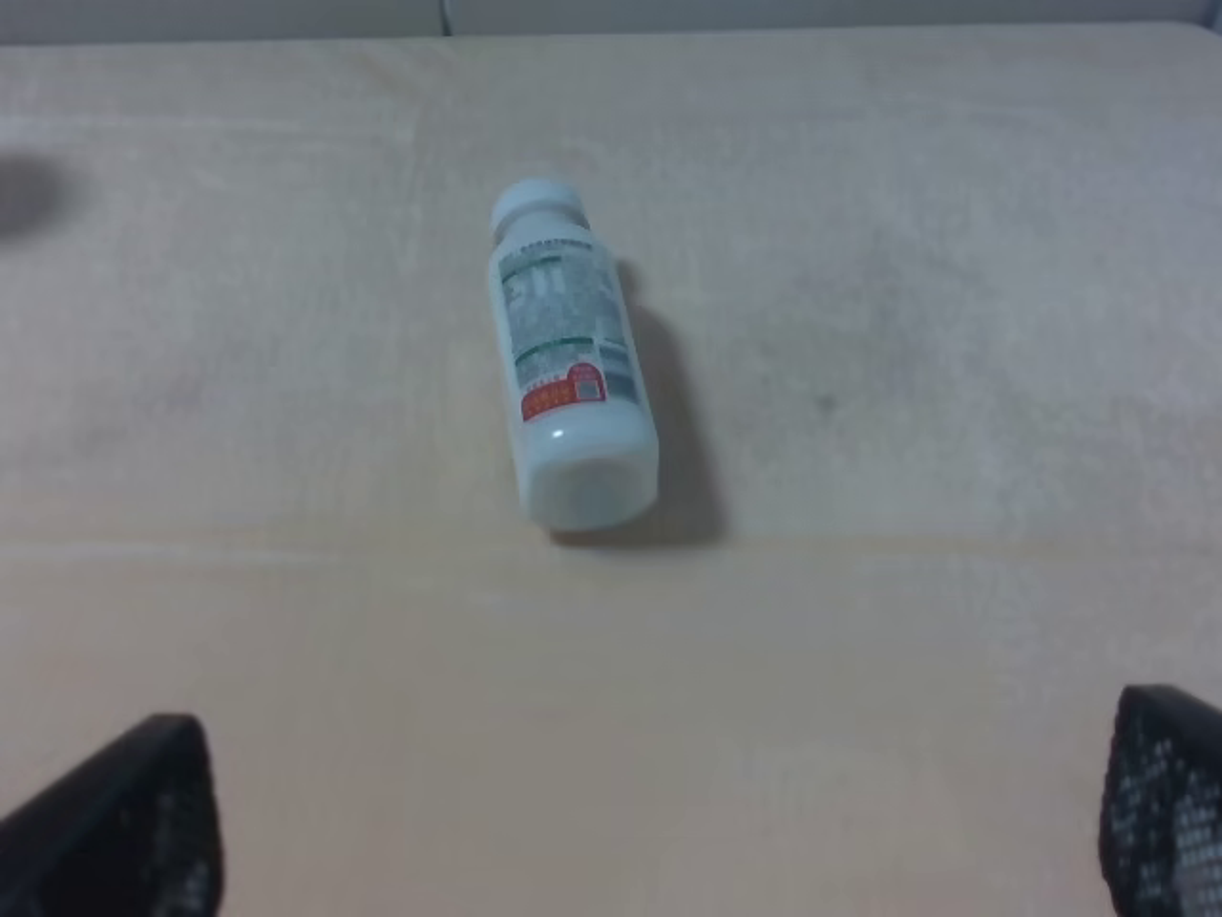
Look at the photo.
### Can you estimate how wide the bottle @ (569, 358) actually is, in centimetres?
4.9cm.

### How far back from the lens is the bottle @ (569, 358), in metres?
0.418m.

